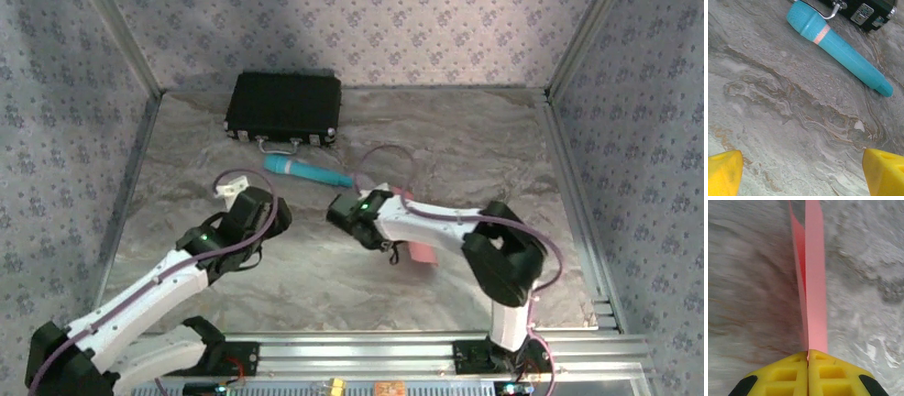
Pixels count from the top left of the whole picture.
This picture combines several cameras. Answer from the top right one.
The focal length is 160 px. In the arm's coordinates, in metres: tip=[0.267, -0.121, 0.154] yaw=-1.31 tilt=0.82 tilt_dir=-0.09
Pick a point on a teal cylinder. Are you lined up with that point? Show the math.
Teal cylinder: at (838, 51)
Going straight down, the gripper lands at: (766, 152)
Error right in the image: about 0.104 m
Error up in the image: about 0.163 m
Image right, in the arm's axes = (cos(yaw), sin(yaw)) = (cos(-1.31), sin(-1.31)) = (0.258, -0.966)
Image up, in the arm's axes = (-sin(yaw), cos(yaw)) = (0.966, 0.258)
Move = error right * image right + error up * image up = 0.104 * (0.258, -0.966) + 0.163 * (0.966, 0.258) = (0.184, -0.058) m
Goal = tip + move = (0.267, -0.121) + (0.184, -0.058) = (0.451, -0.179) m
Distance to move = sqrt(0.184^2 + (-0.058)^2) = 0.193 m
Lined up (within 0.02 m)? 0.193 >= 0.02, so no
